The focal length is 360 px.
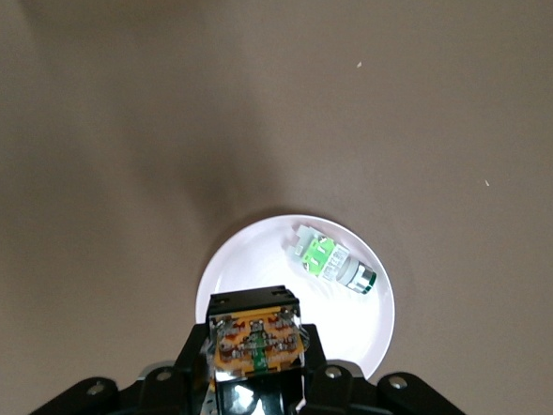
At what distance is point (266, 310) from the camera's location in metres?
0.130

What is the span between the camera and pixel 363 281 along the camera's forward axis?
0.320m

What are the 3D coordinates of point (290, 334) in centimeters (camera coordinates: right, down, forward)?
(0.5, 4.5, 12.7)

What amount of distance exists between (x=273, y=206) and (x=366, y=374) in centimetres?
18.3

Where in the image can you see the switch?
(320, 255)

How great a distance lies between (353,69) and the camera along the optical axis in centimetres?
34.2

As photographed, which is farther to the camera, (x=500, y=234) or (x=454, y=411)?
(x=500, y=234)

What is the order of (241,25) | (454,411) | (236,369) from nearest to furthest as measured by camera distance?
1. (454,411)
2. (236,369)
3. (241,25)

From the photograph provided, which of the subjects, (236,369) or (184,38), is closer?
(236,369)

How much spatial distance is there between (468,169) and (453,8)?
0.152 metres

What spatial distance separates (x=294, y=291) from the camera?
0.346 meters

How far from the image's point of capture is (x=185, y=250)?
34.9 cm

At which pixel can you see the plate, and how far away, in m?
[352,331], 0.346 m

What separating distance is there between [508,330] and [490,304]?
0.031 meters

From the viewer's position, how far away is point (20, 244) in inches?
13.77

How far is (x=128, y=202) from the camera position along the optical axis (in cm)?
34.8

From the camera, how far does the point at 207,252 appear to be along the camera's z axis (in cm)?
34.9

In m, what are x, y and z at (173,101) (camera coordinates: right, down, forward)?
(-0.098, -0.100, 0.344)

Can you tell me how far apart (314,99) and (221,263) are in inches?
6.99
